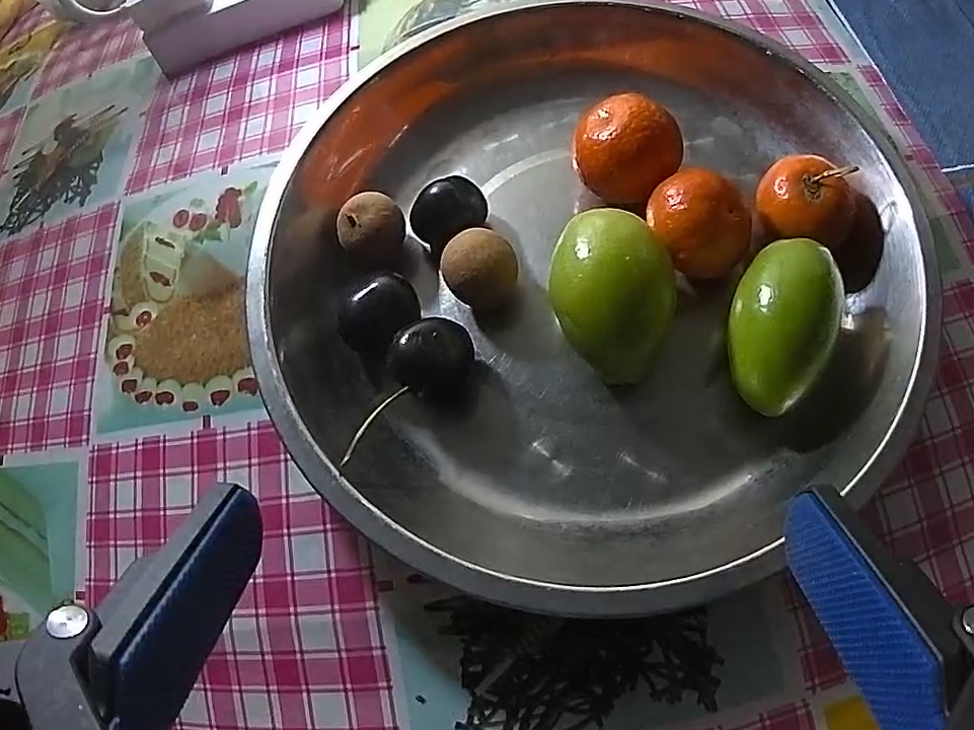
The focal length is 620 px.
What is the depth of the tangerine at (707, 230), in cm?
20.3
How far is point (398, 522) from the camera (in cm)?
15.5
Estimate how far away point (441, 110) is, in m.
0.24
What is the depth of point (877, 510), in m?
0.17
